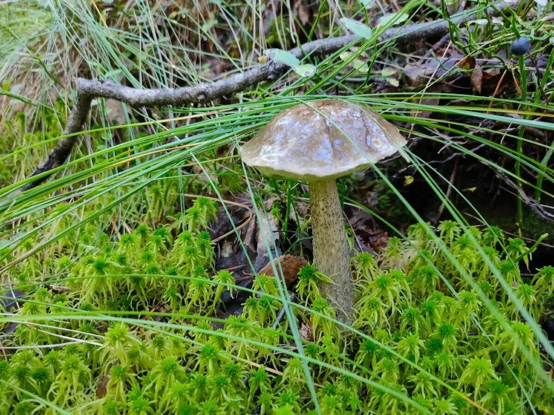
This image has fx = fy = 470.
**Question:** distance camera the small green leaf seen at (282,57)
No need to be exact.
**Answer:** 0.28m

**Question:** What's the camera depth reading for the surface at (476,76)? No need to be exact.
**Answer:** 0.33m

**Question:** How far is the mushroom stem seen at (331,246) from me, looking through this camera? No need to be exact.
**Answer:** 0.28m

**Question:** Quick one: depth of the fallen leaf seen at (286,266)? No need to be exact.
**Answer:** 0.31m

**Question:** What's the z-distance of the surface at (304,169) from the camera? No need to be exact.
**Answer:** 0.22m

